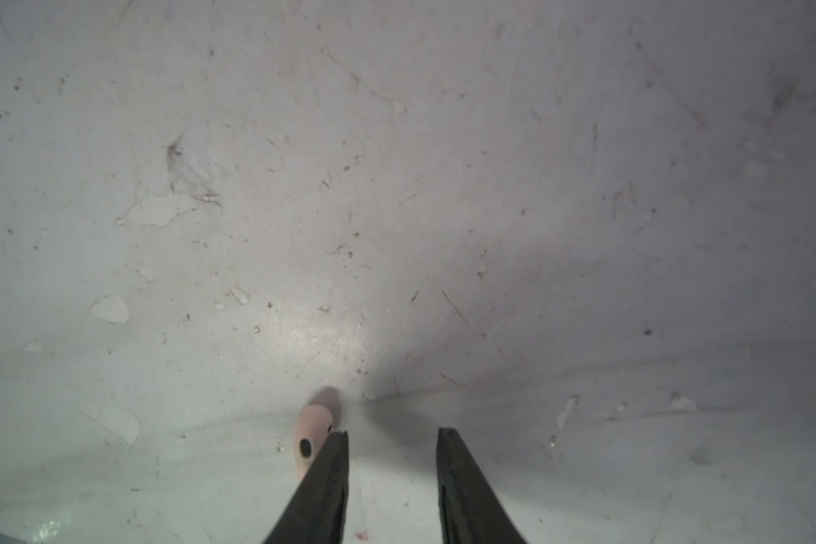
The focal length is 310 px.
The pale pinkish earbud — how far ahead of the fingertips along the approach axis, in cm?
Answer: Around 1.2cm
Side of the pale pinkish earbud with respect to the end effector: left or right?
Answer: Left
